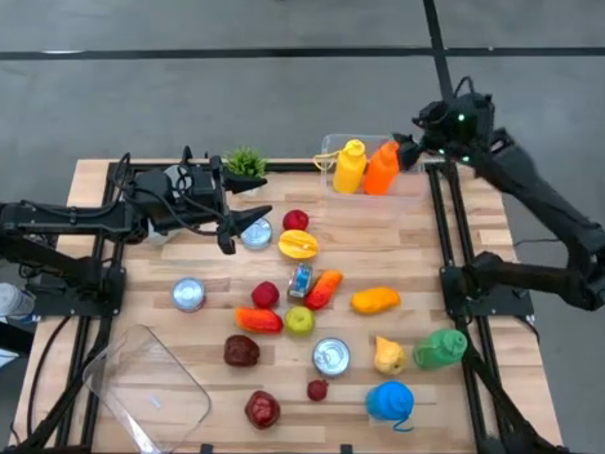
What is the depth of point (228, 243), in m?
0.669
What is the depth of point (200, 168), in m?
0.678
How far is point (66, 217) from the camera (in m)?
0.689
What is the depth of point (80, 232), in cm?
71.0
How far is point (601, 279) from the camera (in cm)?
65.6
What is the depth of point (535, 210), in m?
0.691
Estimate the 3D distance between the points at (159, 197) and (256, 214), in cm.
16.5
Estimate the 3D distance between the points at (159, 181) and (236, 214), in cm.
13.7
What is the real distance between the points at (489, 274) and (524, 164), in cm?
27.8
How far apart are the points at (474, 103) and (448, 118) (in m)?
0.084
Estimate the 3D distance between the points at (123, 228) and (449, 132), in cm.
64.2
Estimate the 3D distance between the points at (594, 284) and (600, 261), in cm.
6.2
